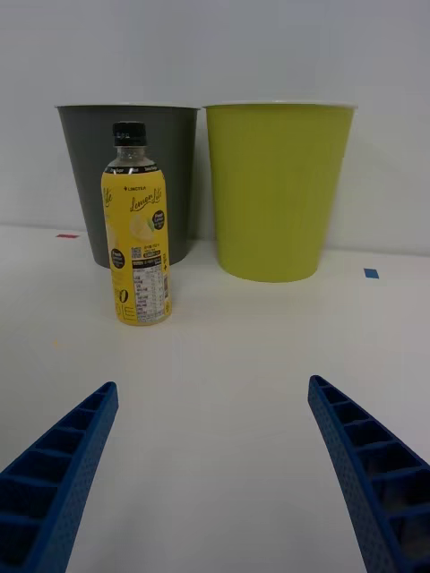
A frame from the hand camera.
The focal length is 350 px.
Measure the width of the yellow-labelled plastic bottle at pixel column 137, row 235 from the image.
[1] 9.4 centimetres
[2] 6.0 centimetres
[2] 6.0 centimetres
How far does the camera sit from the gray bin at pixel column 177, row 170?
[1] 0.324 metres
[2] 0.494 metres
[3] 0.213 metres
[2] 0.494 metres
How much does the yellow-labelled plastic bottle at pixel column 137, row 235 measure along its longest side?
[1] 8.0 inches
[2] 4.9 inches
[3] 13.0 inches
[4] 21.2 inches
[1] 8.0 inches
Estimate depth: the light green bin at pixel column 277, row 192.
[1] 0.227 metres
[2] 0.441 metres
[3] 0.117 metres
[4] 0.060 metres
[2] 0.441 metres
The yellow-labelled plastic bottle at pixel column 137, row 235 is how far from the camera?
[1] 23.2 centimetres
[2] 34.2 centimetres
[2] 34.2 centimetres
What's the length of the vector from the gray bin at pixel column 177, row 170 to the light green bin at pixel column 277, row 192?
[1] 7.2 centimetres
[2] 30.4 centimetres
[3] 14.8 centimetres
[3] 14.8 centimetres
